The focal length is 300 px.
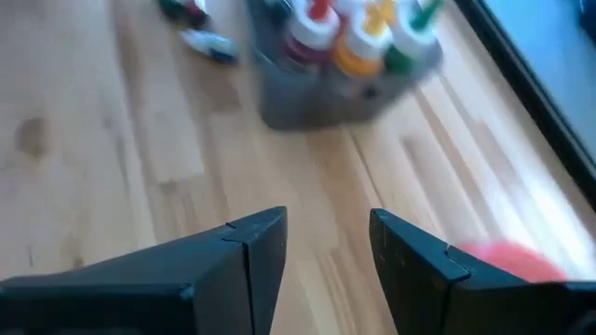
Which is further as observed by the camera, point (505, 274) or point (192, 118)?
point (192, 118)

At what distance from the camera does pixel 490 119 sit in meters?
0.33

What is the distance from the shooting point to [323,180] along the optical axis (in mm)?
255

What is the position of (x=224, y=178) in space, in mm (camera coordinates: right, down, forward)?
(-61, 8, 236)

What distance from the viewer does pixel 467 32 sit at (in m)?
0.38

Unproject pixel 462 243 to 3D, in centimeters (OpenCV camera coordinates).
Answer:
(14.0, 6.7, 26.4)

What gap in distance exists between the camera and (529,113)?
1.146ft

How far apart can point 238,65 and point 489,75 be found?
294 mm

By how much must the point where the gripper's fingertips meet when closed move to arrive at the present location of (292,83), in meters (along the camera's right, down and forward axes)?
(-0.018, -0.079, 0.105)

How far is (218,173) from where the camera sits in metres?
0.24

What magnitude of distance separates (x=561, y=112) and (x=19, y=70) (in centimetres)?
52.3

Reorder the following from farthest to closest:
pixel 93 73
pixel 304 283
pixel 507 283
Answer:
pixel 93 73
pixel 304 283
pixel 507 283

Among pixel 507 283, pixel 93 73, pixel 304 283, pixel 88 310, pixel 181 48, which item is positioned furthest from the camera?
pixel 181 48

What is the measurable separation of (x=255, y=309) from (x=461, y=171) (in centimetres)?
28.3

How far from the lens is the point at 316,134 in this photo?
27.1 cm

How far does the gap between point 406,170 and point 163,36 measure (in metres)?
0.25

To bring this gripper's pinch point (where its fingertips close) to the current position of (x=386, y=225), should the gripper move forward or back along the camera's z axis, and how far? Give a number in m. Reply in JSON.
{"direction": "back", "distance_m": 0.021}

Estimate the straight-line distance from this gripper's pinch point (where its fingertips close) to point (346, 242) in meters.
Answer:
0.14

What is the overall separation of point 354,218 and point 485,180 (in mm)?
149

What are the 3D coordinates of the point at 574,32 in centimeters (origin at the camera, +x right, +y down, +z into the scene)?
(184.2, -92.6, 204.0)

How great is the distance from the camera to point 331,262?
0.23 m

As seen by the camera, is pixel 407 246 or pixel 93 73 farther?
pixel 93 73

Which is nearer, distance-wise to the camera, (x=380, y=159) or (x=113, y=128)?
(x=113, y=128)

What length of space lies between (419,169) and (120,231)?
25.0 cm

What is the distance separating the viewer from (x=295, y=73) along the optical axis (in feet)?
0.68

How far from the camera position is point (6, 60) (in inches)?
9.06

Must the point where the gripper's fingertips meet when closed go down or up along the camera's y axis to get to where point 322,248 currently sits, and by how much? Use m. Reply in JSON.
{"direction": "down", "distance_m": 0.044}
